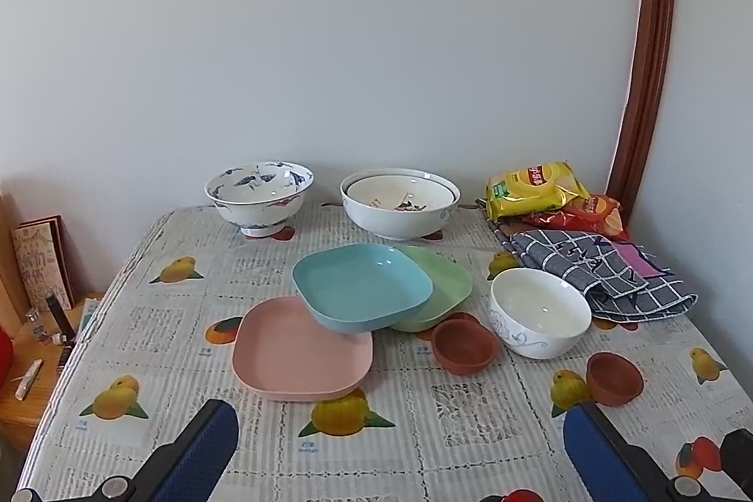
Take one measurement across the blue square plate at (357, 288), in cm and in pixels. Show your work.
True size ≈ 14.0 cm
Opposite edges: (303, 300), (425, 273)
Size in pixels = √((425 - 303)² + (300 - 273)²) = 125 px
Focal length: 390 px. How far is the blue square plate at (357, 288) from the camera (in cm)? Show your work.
Distance from the camera = focal length · true size / size in pixels = 390 · 14.0 / 125 = 43.7 cm
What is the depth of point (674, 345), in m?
0.458
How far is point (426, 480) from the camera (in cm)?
30.2
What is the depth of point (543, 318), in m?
0.455
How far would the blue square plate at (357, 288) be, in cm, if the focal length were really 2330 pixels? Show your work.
Distance from the camera = focal length · true size / size in pixels = 2330 · 14.0 / 125 = 261.0 cm
